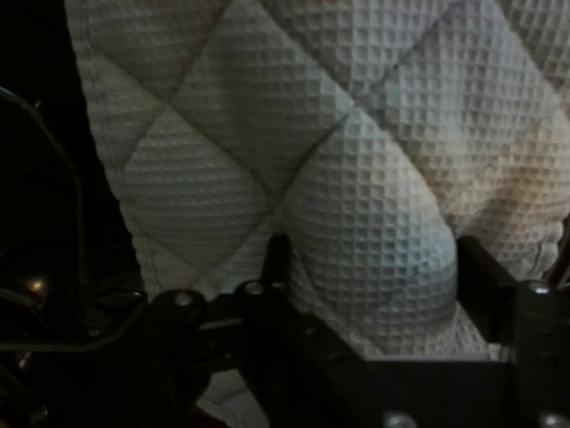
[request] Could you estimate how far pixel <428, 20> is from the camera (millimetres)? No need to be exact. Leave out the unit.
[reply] 123
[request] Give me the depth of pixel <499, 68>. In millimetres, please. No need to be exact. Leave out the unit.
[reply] 130
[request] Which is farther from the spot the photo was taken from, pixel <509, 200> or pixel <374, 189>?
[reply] pixel <509, 200>
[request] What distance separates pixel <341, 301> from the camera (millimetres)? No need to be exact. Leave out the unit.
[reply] 146
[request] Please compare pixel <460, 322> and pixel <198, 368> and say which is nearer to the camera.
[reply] pixel <198, 368>
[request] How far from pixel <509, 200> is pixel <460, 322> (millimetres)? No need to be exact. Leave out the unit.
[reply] 47
